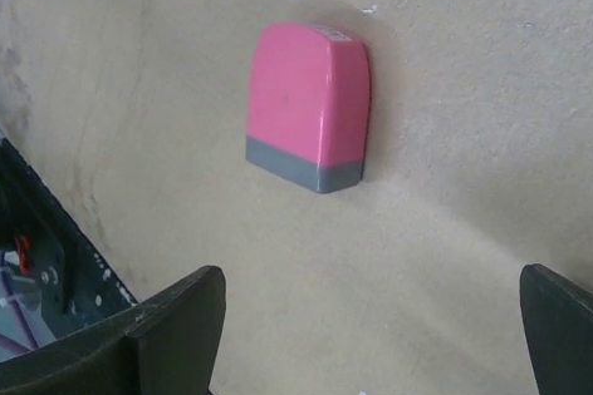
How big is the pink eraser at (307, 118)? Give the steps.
Real span ~ 5.2 cm
Edges: (302, 184), (315, 26)
Span in the image = sqrt((315 - 302)**2 + (184 - 26)**2) = 159 px
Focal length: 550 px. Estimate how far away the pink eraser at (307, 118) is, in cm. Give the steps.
Depth = focal length * real span / span in the image = 550 * 5.2 / 159 = 18.0 cm
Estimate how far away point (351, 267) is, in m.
0.21
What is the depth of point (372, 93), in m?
0.19
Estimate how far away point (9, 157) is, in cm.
42.8
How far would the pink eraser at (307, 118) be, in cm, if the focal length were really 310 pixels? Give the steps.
Depth = focal length * real span / span in the image = 310 * 5.2 / 159 = 10.1 cm
